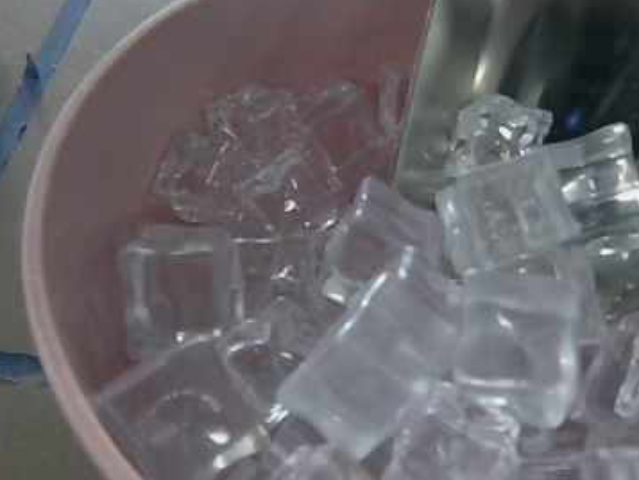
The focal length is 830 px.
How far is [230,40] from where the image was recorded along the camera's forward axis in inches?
8.68

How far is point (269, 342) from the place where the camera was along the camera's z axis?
196 mm

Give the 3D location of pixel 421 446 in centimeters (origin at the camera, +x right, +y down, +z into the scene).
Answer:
(2.1, 4.4, 17.3)

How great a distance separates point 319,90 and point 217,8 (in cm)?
3.8

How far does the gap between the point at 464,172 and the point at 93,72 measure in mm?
89

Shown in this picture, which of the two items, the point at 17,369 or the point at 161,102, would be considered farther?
the point at 17,369

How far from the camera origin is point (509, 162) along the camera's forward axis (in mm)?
199

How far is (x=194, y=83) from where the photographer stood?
21.8cm

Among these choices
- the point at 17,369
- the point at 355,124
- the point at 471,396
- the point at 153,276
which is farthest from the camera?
the point at 17,369

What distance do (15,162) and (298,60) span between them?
134mm

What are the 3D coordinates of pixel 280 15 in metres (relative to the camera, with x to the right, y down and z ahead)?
(-0.010, -0.059, 0.227)

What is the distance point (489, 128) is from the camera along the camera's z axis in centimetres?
21.2

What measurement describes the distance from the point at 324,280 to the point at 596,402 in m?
0.07

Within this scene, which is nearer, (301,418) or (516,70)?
(301,418)

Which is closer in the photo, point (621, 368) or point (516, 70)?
point (621, 368)

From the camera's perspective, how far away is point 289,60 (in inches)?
9.21

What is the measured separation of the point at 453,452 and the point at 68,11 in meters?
0.28

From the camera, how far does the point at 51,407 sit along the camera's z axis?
10.02 inches

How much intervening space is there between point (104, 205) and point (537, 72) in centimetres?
11.2

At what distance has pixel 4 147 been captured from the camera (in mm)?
322

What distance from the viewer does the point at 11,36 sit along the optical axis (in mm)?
362

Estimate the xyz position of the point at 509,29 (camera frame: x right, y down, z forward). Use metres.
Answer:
(0.049, -0.054, 0.214)

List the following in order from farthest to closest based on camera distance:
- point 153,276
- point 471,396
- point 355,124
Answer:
point 355,124 → point 153,276 → point 471,396
